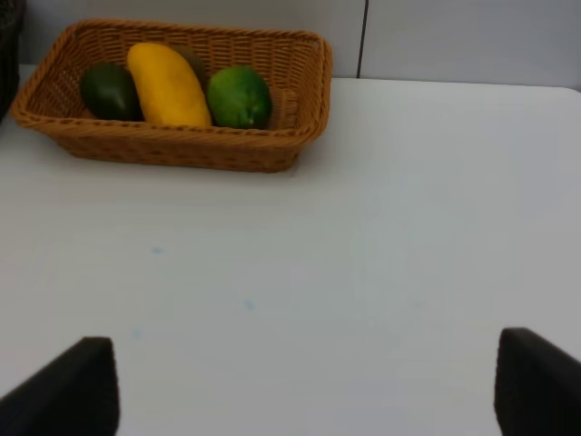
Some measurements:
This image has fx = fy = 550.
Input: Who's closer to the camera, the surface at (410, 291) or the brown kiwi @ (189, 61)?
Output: the surface at (410, 291)
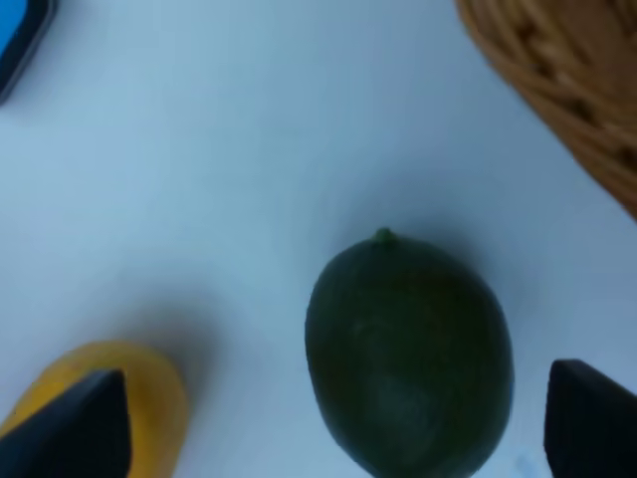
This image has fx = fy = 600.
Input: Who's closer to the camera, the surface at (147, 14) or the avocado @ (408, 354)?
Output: the avocado @ (408, 354)
